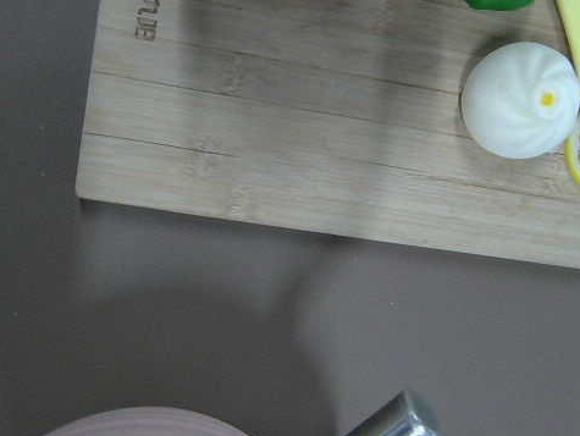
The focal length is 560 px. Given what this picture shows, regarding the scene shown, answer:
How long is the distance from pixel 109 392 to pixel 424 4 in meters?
0.274

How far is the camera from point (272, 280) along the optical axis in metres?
0.323

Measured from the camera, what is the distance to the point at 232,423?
0.332 m

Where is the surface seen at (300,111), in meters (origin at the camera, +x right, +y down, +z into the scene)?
(0.006, -0.056, 0.296)

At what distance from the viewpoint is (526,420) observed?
359mm

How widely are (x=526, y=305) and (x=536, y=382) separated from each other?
0.163 feet

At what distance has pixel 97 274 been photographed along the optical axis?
0.308 metres

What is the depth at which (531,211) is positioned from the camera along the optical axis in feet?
1.063

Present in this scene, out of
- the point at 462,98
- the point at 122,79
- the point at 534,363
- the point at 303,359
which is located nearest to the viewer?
the point at 122,79

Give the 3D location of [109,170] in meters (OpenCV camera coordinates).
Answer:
(-0.093, -0.024, 0.286)

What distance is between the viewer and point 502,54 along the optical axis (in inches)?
11.25

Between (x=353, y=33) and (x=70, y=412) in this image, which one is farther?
(x=70, y=412)

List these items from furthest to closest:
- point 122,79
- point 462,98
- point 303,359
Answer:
1. point 303,359
2. point 462,98
3. point 122,79

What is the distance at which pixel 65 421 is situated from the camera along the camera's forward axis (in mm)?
317

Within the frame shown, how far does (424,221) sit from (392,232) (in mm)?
19

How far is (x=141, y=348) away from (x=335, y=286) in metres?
0.115

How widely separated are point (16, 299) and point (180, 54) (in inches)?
6.27

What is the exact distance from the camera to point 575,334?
0.356 meters

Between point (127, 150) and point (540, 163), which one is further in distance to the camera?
point (540, 163)

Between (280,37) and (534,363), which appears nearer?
(280,37)

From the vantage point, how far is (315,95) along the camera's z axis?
0.971 feet

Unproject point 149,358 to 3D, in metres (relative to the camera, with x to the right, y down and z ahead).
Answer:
(-0.079, 0.079, 0.319)

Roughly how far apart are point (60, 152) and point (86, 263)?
6.2 centimetres
